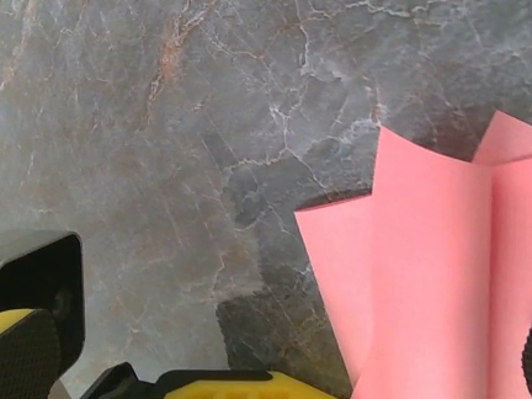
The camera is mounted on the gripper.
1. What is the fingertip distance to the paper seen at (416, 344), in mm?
35 millimeters.
